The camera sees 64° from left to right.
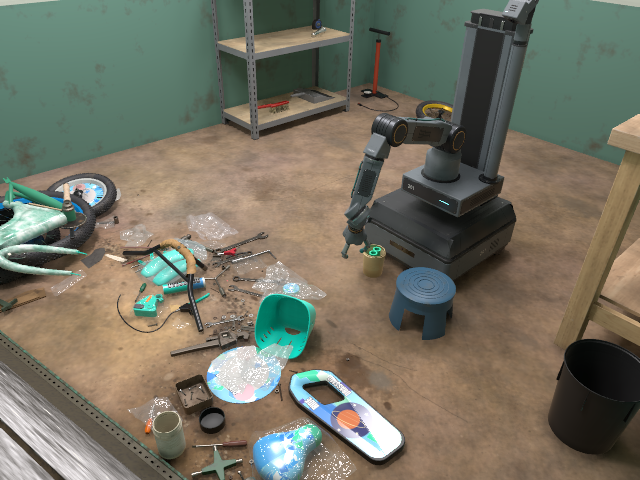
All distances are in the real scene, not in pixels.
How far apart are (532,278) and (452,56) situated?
2228 millimetres

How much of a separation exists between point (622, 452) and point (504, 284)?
2.687 ft

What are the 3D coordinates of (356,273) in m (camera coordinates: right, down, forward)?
(0.162, 0.148, 2.289)

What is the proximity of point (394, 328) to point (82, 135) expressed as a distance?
225.6 cm

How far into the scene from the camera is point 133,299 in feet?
6.938

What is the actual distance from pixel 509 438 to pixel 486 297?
2.250ft

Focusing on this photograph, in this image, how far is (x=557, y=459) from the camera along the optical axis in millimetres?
1549

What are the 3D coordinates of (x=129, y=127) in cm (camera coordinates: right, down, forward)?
(-120.9, -71.4, 327.9)

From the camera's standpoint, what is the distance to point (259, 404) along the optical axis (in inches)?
66.69

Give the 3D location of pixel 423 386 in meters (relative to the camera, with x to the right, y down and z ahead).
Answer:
(0.354, 0.502, 1.769)

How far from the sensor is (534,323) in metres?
2.042

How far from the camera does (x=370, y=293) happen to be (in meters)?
2.176

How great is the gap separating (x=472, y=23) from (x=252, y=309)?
1424 mm

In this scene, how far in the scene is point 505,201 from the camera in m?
2.336

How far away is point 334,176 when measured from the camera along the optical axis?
3068 millimetres

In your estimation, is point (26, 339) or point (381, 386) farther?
point (26, 339)

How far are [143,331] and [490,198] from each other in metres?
1.500

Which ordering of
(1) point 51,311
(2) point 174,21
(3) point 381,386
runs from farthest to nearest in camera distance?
(2) point 174,21, (1) point 51,311, (3) point 381,386

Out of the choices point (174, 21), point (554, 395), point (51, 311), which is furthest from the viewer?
point (174, 21)

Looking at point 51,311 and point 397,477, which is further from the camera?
point 51,311

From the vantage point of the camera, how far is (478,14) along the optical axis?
6.550 ft

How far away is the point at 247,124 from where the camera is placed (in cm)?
348.8

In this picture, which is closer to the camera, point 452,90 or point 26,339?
point 26,339
